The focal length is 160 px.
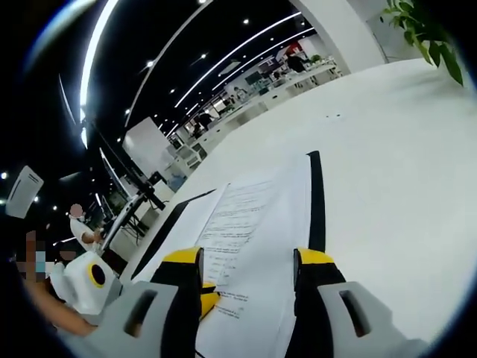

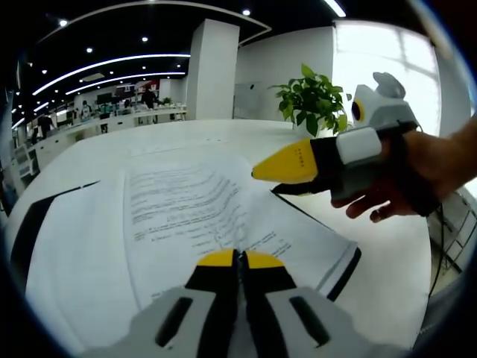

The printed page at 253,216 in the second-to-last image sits 0.2 m from the camera.
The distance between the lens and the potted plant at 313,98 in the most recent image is 0.6 m.
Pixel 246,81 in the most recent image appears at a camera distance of 3.1 m.
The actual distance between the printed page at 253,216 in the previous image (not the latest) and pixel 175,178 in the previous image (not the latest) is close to 4.0 m.
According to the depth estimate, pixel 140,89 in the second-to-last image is 2.4 m from the camera.
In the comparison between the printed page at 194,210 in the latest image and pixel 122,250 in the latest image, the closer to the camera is pixel 122,250 in the latest image.
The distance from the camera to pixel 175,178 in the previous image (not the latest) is 3.7 m.
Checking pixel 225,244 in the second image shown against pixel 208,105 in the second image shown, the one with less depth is pixel 225,244 in the second image shown.
